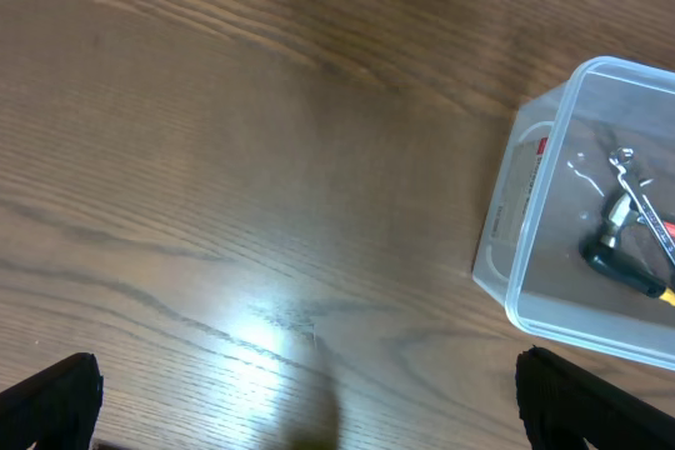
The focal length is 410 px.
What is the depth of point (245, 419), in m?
0.373
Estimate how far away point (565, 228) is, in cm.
36.0
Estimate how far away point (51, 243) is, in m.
0.355
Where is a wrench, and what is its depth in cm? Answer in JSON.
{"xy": [650, 213], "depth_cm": 35.7}
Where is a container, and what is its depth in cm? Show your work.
Location: (519, 238)
Opposite edges: (589, 349), (659, 68)
Apparent span = sqrt((659 - 589)^2 + (349 - 68)^2) = 290 px
Real span: about 18.7 cm
Depth = focal length * real span / apparent span = 410 * 18.7 / 290 = 26.4 cm
